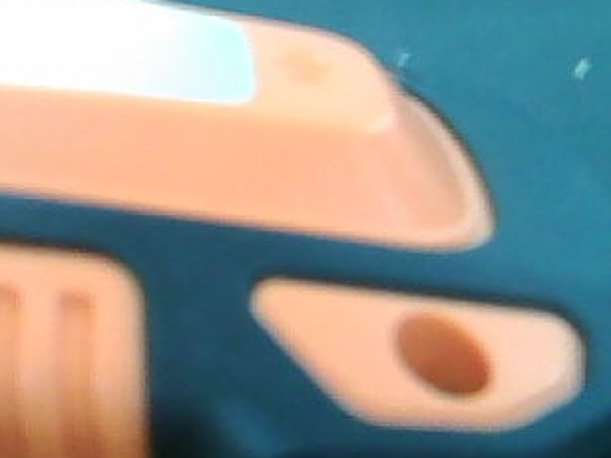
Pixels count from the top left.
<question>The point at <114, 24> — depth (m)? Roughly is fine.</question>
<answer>0.09 m.</answer>
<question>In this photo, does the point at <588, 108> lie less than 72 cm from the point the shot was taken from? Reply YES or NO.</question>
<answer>YES.</answer>
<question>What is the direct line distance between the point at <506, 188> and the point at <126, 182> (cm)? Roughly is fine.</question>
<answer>3 cm.</answer>
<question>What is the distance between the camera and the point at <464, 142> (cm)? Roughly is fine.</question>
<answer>8 cm.</answer>
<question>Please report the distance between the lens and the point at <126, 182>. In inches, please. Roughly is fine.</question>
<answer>3 in.</answer>
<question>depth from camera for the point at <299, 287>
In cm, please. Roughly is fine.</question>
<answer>7 cm.</answer>
